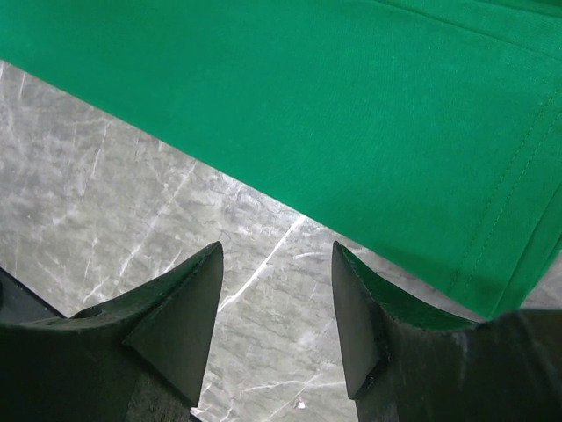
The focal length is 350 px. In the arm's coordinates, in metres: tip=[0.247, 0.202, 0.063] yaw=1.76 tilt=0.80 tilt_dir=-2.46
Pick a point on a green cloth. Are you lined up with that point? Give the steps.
Green cloth: at (351, 105)
Going straight down, the gripper lands at: (320, 226)
Offset right in the image: about 0.016 m
Offset up in the image: about 0.064 m
Image right, in the arm's axes = (cos(yaw), sin(yaw)) = (cos(1.76), sin(1.76)) = (-0.188, 0.982)
Image up, in the arm's axes = (-sin(yaw), cos(yaw)) = (-0.982, -0.188)
Move = offset right * image right + offset up * image up = 0.016 * (-0.188, 0.982) + 0.064 * (-0.982, -0.188) = (-0.066, 0.004) m
Goal = tip + move = (0.247, 0.202) + (-0.066, 0.004) = (0.181, 0.206) m
Distance to move = sqrt((-0.066)^2 + 0.004^2) = 0.066 m
Lined up (within 0.02 m)? 0.066 >= 0.02, so no
